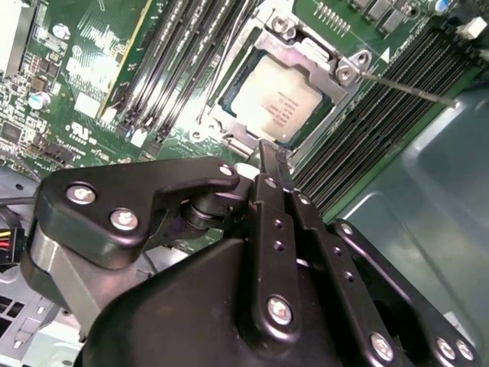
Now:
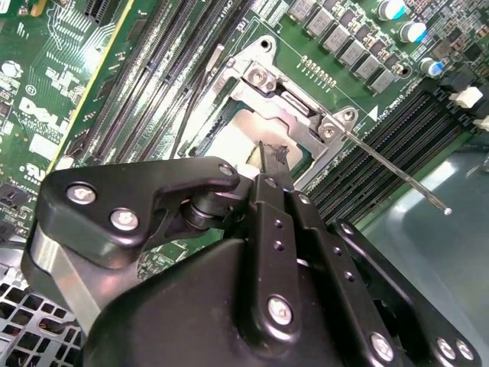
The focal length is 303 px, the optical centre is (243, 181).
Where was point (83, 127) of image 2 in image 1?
[126, 78]
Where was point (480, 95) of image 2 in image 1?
[485, 24]
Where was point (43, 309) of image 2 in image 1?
hidden
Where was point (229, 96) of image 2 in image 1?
[253, 46]
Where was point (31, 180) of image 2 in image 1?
[75, 138]
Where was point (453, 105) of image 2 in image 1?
[460, 37]
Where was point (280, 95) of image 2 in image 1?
[301, 41]
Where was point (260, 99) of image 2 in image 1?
[282, 46]
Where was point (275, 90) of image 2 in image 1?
[295, 37]
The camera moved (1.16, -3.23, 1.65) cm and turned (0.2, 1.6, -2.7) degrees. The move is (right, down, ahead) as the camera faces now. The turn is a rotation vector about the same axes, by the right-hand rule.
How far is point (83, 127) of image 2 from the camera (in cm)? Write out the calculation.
Match in image 1: (126, 78)
Lens distortion: small
With the camera's turn undone = (126, 78) rotated by (-0.2, -1.6, 2.7) degrees = (121, 72)
Shift in y = 72 - 127 = -55 px
Pixels from centre = 72 - 181 = -109 px
Depth = (focal length * move down - pixels from centre * move ahead) / shift = (303 * (-3.23) - (-109) * 1.65) / (-55) = (-978.69 - (-179.85)) / (-55) = -798.84 / (-55) = 14.5 cm
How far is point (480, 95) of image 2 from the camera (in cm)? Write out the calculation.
Match in image 1: (485, 24)
Lens distortion: small
With the camera's turn undone = (485, 24) rotated by (-0.2, -1.6, 2.7) degrees = (478, 40)
Shift in y = 40 - 95 = -55 px
Pixels from centre = 40 - 181 = -141 px
Depth = (focal length * move down - pixels from centre * move ahead) / shift = (303 * (-3.23) - (-141) * 1.65) / (-55) = (-978.69 - (-232.65)) / (-55) = -746.04 / (-55) = 13.6 cm
